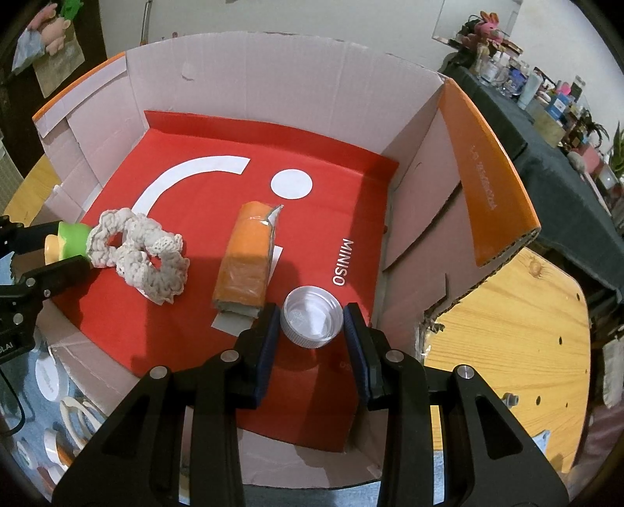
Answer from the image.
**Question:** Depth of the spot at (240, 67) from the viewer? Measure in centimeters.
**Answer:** It's 13.8 centimeters away.

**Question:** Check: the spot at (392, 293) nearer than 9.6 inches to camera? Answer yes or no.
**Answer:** Yes

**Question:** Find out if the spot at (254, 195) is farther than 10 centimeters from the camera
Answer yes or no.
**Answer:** Yes

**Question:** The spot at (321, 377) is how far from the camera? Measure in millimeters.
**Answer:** I'd estimate 112 millimeters.

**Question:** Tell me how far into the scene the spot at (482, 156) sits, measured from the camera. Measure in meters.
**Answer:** I'd estimate 0.066 meters.

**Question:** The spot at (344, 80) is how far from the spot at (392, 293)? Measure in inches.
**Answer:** About 5.6 inches, straight-line.

